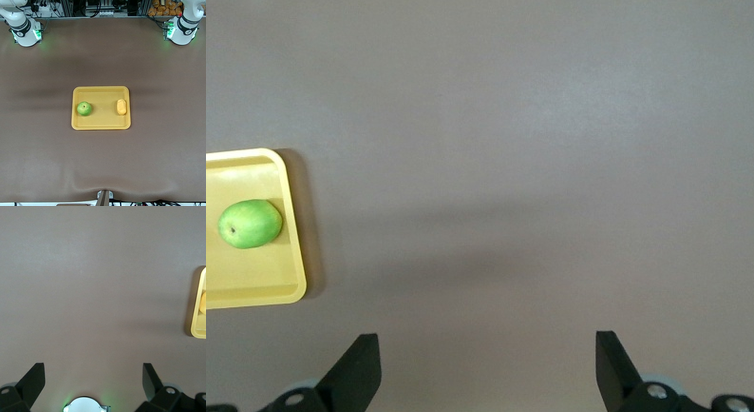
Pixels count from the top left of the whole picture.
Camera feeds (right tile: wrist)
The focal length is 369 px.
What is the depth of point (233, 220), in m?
0.56
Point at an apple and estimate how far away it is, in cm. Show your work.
Location: (249, 223)
Edge pixels: (246, 201), (254, 248)
Size in pixels = √((254 − 246)² + (248 − 201)²) = 48 px
Real size ≈ 7.5 cm
Distance = focal length × real size / size in pixels = 369 × 7.5 / 48 = 57.7 cm
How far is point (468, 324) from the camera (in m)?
0.64
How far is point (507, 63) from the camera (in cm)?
56.5
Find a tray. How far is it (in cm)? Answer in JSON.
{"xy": [263, 292], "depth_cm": 64.2}
